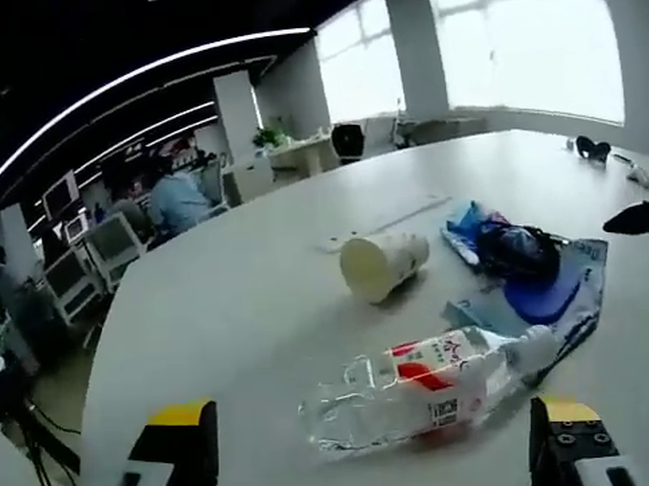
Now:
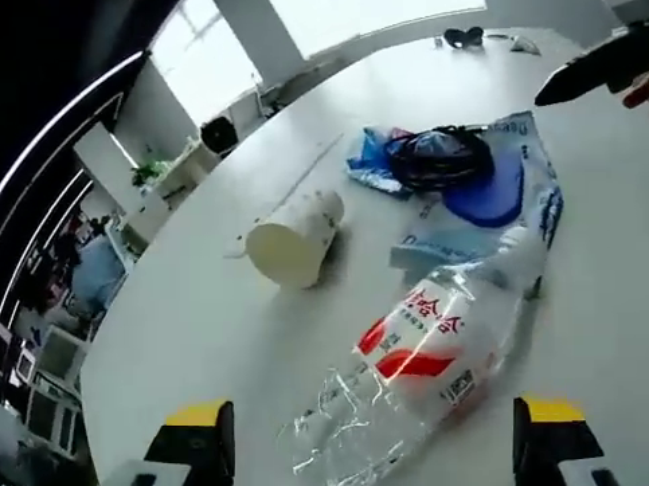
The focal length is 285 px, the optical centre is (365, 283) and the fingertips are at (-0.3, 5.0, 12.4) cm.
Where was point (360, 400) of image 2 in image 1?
[375, 383]
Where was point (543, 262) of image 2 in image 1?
[553, 362]
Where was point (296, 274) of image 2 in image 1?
[369, 288]
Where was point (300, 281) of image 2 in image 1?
[370, 295]
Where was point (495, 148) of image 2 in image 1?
[564, 262]
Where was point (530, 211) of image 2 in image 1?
[564, 322]
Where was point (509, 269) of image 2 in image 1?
[522, 353]
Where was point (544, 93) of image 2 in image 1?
[613, 221]
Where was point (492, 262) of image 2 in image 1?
[512, 342]
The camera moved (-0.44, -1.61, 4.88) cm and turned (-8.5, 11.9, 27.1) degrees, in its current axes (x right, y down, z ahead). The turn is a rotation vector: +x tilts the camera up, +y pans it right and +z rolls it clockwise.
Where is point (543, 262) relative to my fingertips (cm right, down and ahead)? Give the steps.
Same point in image 1: (553, 362)
Lens distortion: too large to triangulate
Depth: about 14.2 cm
Right of the camera: about 10.3 cm
Down from the camera: about -1.2 cm
From the fingertips = (right, down, depth) - fingertips = (10.3, -1.2, 14.2) - (-0.3, 5.0, 12.4) = (10.6, -6.2, 1.8) cm
Between the fingers? no
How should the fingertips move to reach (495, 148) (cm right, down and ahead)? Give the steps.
Same point in image 1: (564, 262)
Lens distortion: too large to triangulate
Depth: about 24.6 cm
Right of the camera: about 13.2 cm
Down from the camera: about -13.8 cm
From the fingertips = (right, down, depth) - fingertips = (13.2, -13.8, 24.6) - (-0.3, 5.0, 12.4) = (13.5, -18.8, 12.2) cm
Between the fingers? no
